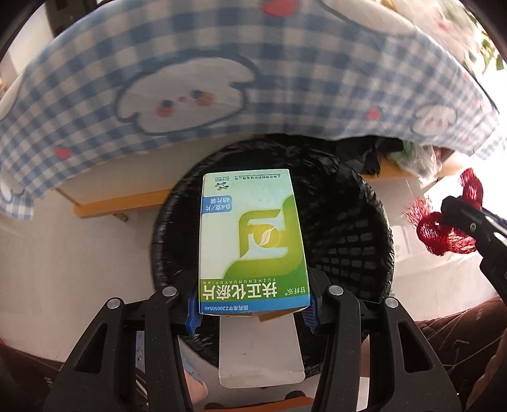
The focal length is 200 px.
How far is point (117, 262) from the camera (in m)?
0.429
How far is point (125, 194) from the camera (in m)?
0.304
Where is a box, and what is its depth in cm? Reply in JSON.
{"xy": [252, 265], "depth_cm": 8.2}
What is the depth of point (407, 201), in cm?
52.9
